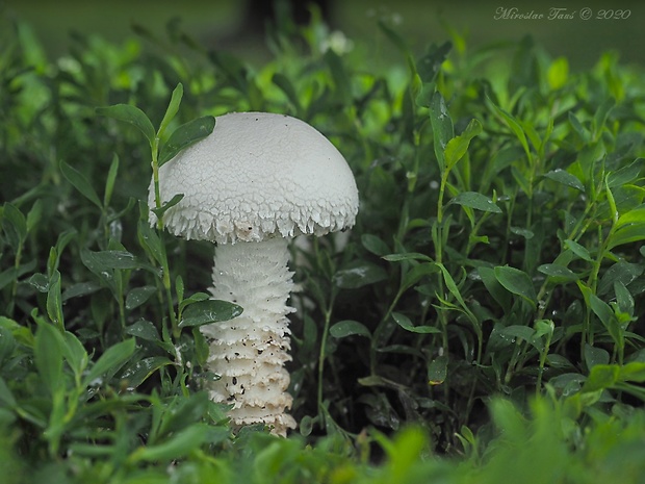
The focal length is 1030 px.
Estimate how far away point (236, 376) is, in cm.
42.3
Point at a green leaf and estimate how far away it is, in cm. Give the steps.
Pixel: (173, 446)
Opposite edges: (130, 461), (212, 429)
Size in the image = √((212 - 130)² + (461 - 429)²) = 88 px
Real size ≈ 2.6 cm
Depth = focal length × real size / size in the image = 1030 × 2.6 / 88 = 30.4 cm
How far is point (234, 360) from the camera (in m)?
0.424
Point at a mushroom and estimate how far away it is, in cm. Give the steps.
Pixel: (253, 244)
Opposite edges: (250, 422), (262, 112)
Size in the image = √((262 - 250)² + (422 - 112)²) = 310 px
Real size ≈ 11.8 cm
Depth = focal length × real size / size in the image = 1030 × 11.8 / 310 = 39.2 cm
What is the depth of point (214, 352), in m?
0.426
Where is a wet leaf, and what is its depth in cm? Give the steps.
Pixel: (209, 312)
Opposite edges: (181, 319), (240, 307)
Size in the image = √((240 - 181)² + (319 - 307)²) = 60 px
Real size ≈ 2.3 cm
Depth = focal length × real size / size in the image = 1030 × 2.3 / 60 = 39.5 cm
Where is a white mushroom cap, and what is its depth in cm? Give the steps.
Pixel: (258, 181)
Opposite edges: (150, 192), (352, 177)
Size in the image = √((352 - 150)² + (192 - 177)²) = 203 px
Real size ≈ 7.5 cm
Depth = focal length × real size / size in the image = 1030 × 7.5 / 203 = 38.1 cm
